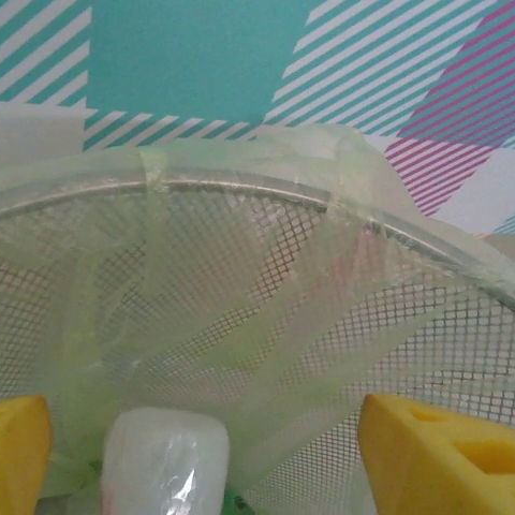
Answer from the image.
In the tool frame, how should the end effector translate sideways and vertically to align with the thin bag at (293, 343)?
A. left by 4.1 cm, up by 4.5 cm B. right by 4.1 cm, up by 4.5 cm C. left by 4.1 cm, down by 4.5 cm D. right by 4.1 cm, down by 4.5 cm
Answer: D.
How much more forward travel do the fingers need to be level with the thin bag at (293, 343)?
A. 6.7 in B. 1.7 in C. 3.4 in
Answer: C.
